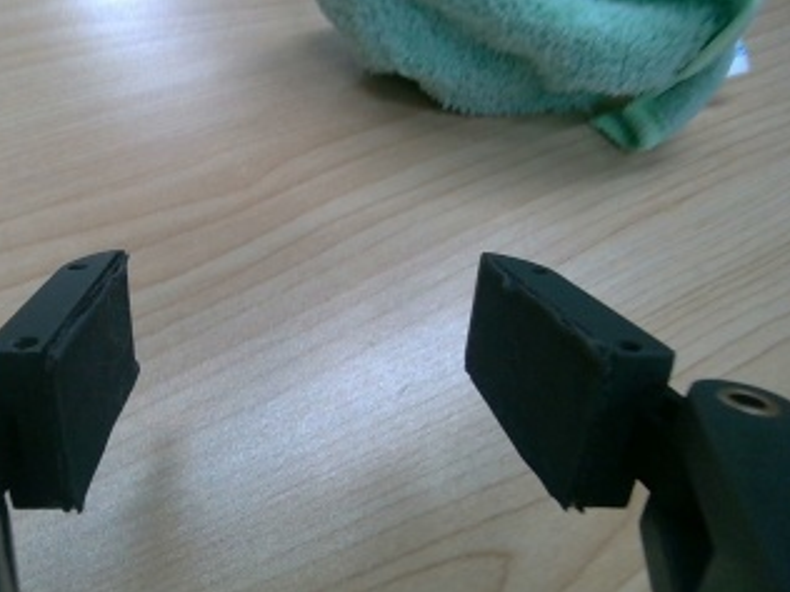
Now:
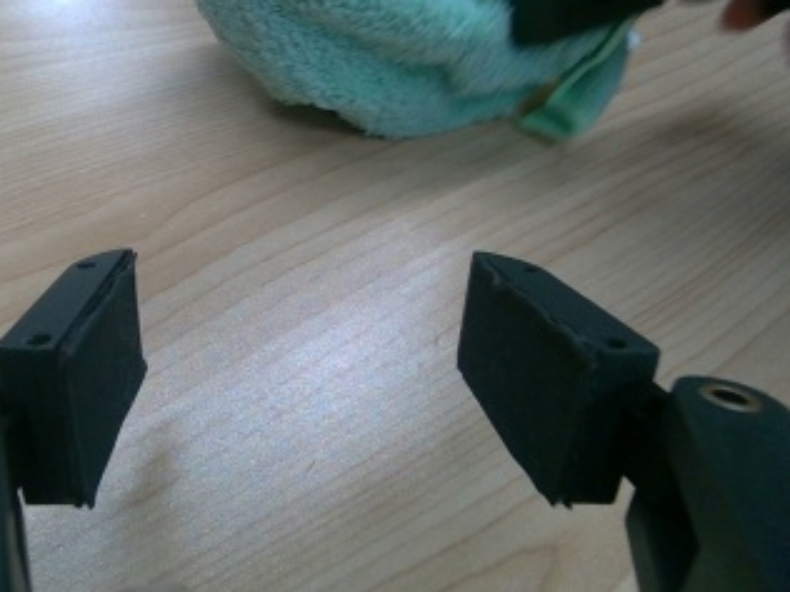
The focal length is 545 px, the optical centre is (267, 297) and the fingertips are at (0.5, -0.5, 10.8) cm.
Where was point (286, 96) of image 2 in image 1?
[372, 62]
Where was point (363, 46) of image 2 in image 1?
[448, 20]
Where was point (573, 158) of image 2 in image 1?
[638, 158]
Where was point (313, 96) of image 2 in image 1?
[397, 63]
